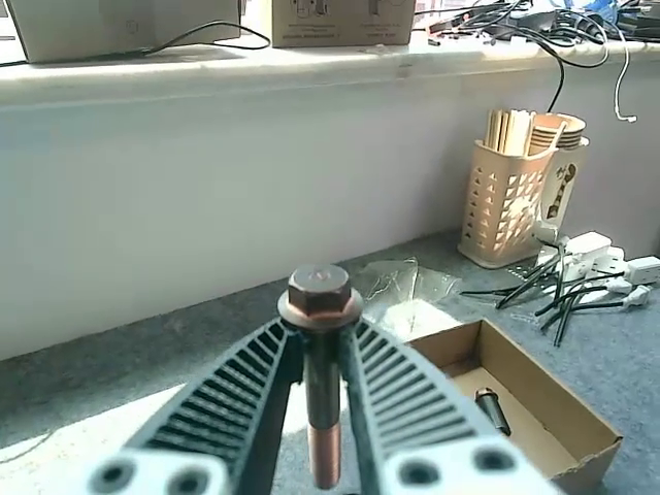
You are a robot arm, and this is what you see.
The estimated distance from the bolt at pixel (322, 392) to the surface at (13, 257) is 42.6 cm.
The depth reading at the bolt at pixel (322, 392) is 12.3 cm.
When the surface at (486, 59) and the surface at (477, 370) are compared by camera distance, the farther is the surface at (486, 59).
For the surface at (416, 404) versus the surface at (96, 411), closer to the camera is the surface at (416, 404).
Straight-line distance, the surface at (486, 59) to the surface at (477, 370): 37.2 cm.
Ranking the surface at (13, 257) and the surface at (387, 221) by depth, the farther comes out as the surface at (387, 221).
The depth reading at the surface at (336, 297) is 11.3 cm.
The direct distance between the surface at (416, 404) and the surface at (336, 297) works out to 3.2 cm.
